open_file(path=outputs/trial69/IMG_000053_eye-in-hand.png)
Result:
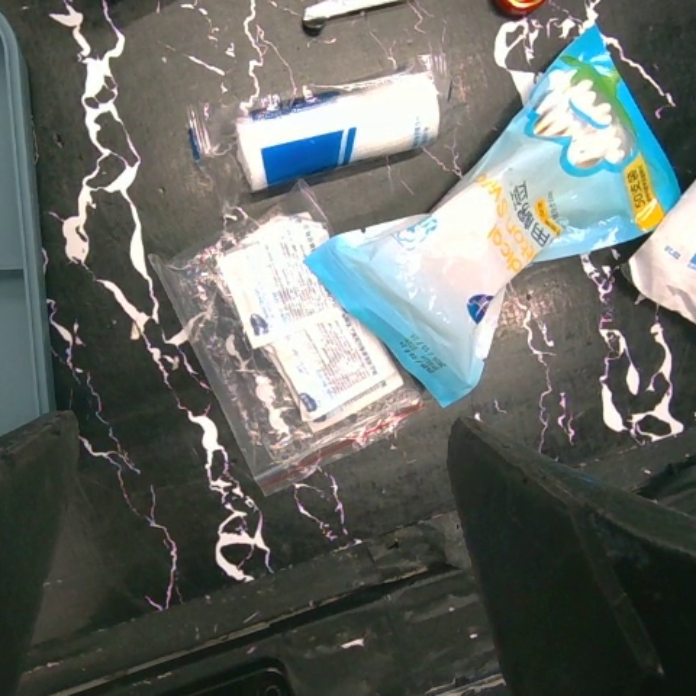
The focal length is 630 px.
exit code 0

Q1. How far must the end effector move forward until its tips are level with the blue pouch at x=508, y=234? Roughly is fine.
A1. Approx. 12 centimetres

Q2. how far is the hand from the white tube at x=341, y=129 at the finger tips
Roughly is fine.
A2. Approx. 15 centimetres

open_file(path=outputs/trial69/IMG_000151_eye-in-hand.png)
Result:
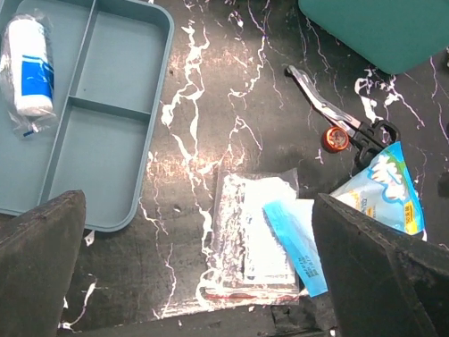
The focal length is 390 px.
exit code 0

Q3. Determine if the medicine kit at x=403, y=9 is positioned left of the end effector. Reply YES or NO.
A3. NO

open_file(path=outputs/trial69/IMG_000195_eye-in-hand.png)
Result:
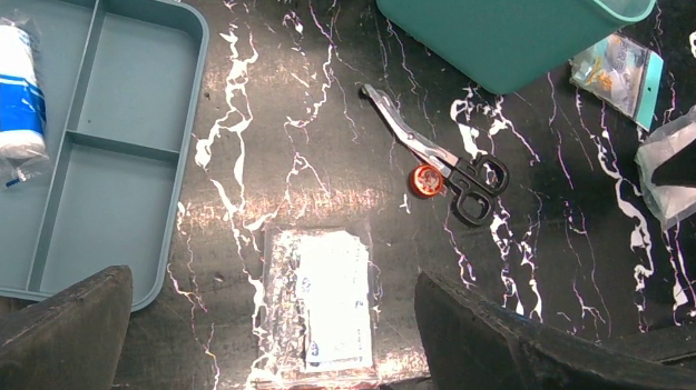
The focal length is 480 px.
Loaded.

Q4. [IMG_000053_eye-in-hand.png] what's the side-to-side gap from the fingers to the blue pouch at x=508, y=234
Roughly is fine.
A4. Right by 10 centimetres

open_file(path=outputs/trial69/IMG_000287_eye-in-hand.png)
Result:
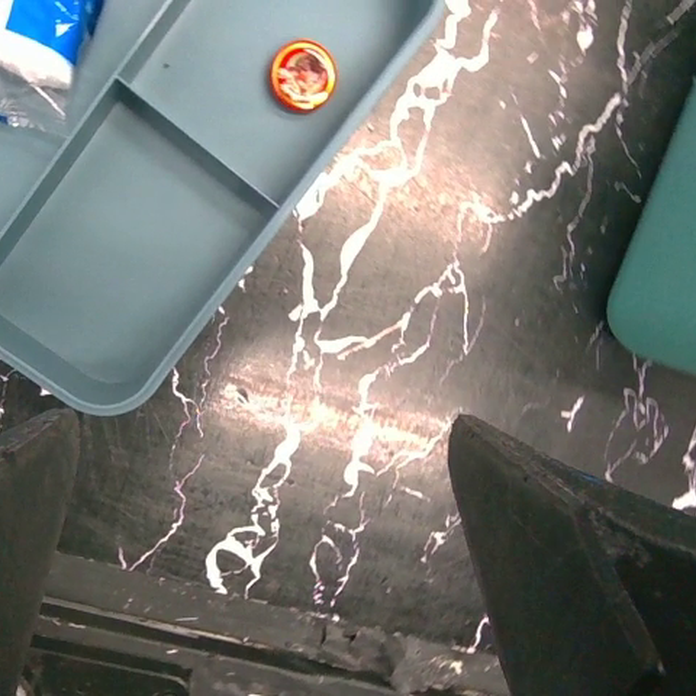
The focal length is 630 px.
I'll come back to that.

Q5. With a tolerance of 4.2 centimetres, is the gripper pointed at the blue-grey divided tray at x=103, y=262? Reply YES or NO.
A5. NO

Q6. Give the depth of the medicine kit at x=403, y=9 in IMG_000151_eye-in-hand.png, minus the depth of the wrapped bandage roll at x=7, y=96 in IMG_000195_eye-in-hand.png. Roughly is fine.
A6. 5 centimetres

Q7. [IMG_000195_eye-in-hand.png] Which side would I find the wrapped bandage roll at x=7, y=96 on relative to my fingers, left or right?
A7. Left

